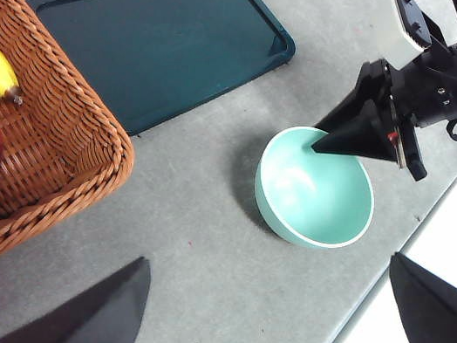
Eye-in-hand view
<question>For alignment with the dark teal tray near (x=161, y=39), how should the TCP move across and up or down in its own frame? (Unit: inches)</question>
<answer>In the gripper's frame, pointing the fingers straight at the dark teal tray near (x=161, y=39) calls for a shift of 4.6 inches to the left and 2.1 inches up.</answer>
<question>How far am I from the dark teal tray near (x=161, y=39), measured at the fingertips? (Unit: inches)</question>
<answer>About 14.1 inches from the dark teal tray near (x=161, y=39).</answer>
